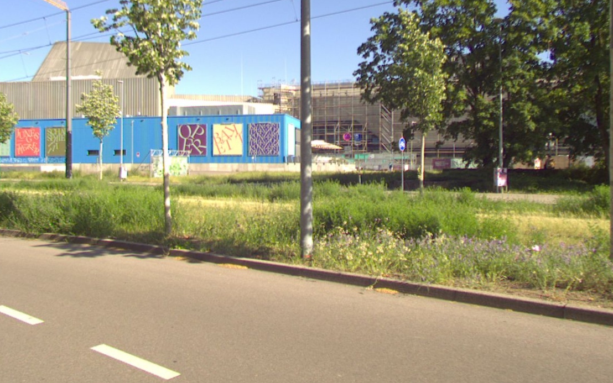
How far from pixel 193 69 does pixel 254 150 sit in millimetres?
66668

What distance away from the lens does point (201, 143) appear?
77650 millimetres

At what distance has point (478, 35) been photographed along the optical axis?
29.0m

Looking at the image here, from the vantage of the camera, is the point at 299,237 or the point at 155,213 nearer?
the point at 299,237

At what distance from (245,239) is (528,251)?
14.3ft

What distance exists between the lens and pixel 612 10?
552 cm

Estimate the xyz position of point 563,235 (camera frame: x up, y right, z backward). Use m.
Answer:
(-0.62, 3.82, -8.60)

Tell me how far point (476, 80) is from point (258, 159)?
4952 cm

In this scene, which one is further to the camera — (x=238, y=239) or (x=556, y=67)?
(x=556, y=67)

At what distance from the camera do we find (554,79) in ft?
125

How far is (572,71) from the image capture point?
108ft

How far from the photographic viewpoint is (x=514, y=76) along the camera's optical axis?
28.8 metres

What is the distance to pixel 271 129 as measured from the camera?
249ft

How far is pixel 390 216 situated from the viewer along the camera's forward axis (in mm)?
8373

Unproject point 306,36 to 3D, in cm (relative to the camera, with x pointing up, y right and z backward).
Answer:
(213, 0, -772)

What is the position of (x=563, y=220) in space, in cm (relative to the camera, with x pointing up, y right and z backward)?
(-56, 520, -1169)

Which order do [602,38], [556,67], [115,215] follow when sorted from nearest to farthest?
[115,215] < [602,38] < [556,67]

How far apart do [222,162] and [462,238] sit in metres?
71.7

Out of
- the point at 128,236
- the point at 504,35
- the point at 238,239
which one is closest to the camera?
the point at 238,239

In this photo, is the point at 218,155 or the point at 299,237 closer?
the point at 299,237

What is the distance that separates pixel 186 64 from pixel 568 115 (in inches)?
1179

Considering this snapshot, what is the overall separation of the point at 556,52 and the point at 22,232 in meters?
29.5

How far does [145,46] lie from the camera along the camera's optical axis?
899cm
